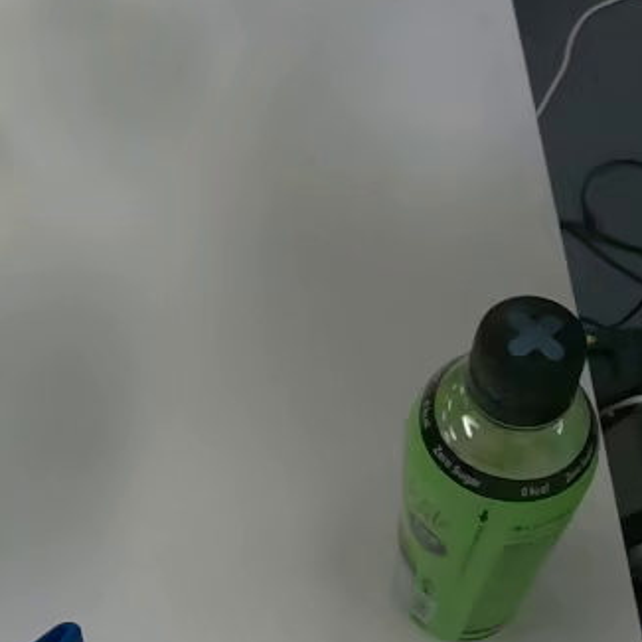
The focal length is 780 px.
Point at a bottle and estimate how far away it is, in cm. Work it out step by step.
Position in the image: (496, 498)
Opposite edges: (403, 463), (592, 474)
Span in the image = sqrt((592 - 403)^2 + (474 - 463)^2) = 189 px
True span ≈ 6.0 cm
Depth = focal length * true span / span in the image = 780 * 6.0 / 189 = 24.8 cm
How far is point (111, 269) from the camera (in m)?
0.487
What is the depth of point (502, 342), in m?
0.205
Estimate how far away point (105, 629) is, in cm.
37.4
